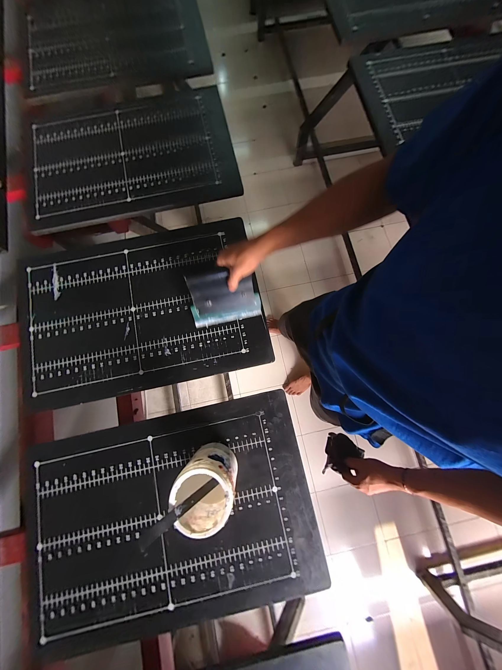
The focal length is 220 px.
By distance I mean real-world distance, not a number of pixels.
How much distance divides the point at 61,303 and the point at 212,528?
1.992 feet

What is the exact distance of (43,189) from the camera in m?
0.629

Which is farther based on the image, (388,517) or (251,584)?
(388,517)

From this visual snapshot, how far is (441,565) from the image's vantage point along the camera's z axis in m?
1.312

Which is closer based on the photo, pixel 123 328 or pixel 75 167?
pixel 123 328

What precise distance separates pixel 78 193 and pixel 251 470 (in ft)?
2.854

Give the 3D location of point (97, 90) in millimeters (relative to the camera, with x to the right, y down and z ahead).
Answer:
(-511, -814, 727)

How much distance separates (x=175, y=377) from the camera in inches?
20.55

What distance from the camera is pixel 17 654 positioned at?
1.490 feet

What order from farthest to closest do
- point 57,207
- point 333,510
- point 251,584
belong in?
point 333,510 → point 57,207 → point 251,584

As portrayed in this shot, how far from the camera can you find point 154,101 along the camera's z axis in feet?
2.246

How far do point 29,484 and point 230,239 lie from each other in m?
0.818

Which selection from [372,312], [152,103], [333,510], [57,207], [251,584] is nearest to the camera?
[372,312]

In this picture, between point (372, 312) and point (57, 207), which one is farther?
point (57, 207)

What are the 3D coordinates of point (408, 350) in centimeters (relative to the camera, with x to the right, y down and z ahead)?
(20.3, 2.0, 28.3)

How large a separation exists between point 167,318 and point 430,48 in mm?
1259

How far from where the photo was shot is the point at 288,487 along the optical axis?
47.5 centimetres

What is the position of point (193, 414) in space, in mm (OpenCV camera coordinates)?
(-134, 185, 508)

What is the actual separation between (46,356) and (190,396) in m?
0.908

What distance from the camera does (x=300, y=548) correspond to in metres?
0.448

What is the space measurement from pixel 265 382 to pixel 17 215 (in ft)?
4.193

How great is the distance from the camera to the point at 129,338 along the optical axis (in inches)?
21.22

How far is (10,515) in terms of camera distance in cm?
50.8
